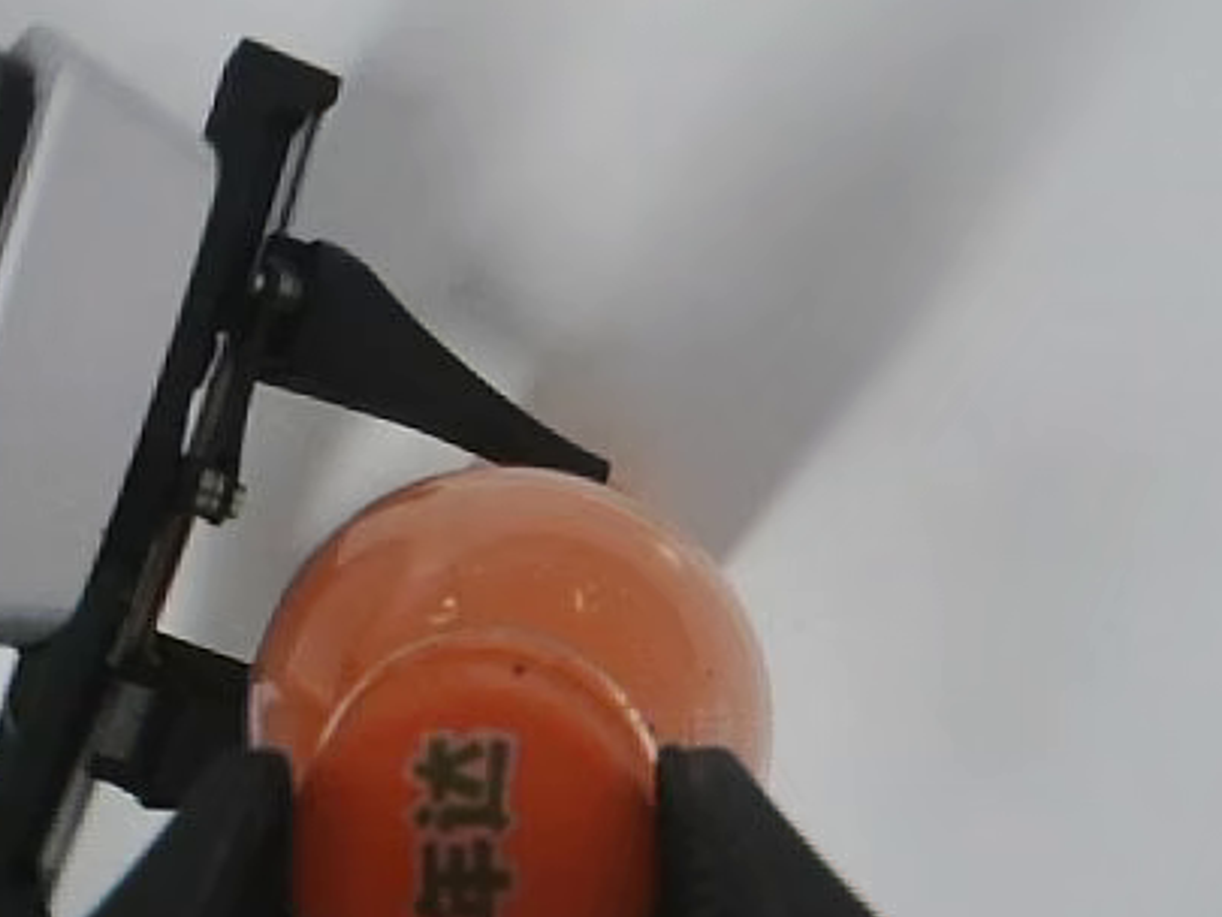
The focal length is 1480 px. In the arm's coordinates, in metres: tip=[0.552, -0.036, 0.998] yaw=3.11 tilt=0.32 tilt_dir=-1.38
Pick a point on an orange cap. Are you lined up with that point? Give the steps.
Orange cap: at (472, 849)
Spot straight below the gripper: (478, 868)
Offset right in the picture ≈ 0.000 m
Offset up in the picture ≈ 0.005 m
Picture right, in the arm's axes = (cos(yaw), sin(yaw)) = (cos(3.11), sin(3.11)) = (-1.000, 0.032)
Picture up, in the arm's axes = (-sin(yaw), cos(yaw)) = (-0.032, -1.000)
Move = offset right × picture right + offset up × picture up = 0.000 × (-1.000, 0.032) + 0.005 × (-0.032, -1.000) = (0.000, -0.005) m
Goal = tip + move = (0.552, -0.036) + (0.000, -0.005) = (0.552, -0.041) m
Distance to move = √(0.000² + (-0.005)²) = 0.005 m
Lined up (within 0.02 m)? 0.005 < 0.02, so yes
